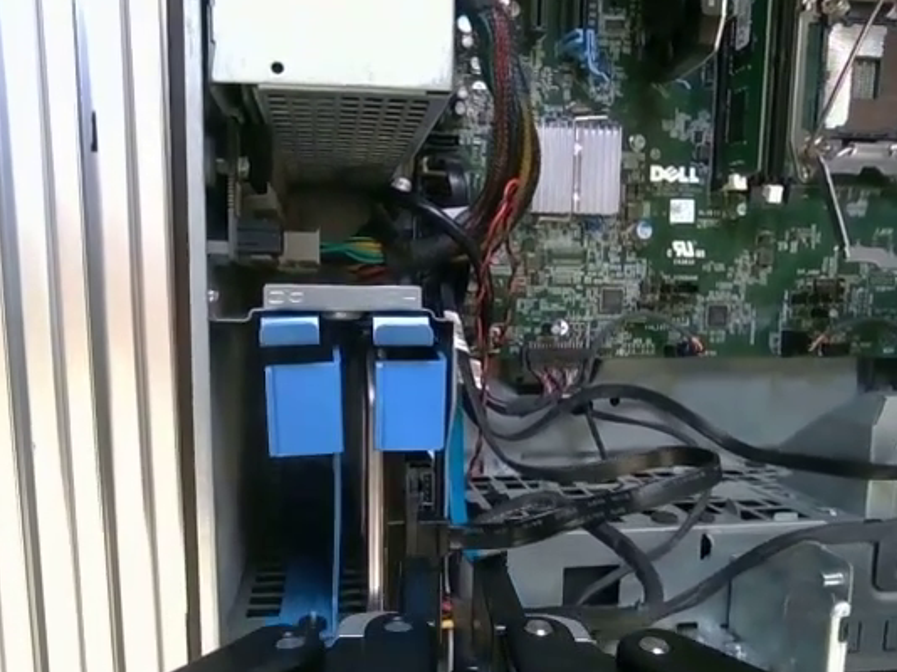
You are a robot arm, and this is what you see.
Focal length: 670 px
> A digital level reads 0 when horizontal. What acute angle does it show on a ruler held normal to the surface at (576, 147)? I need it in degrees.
85 degrees
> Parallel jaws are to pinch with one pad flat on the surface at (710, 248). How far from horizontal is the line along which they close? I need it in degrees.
87 degrees
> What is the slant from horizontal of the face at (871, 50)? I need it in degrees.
1 degree
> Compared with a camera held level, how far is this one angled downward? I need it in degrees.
78 degrees
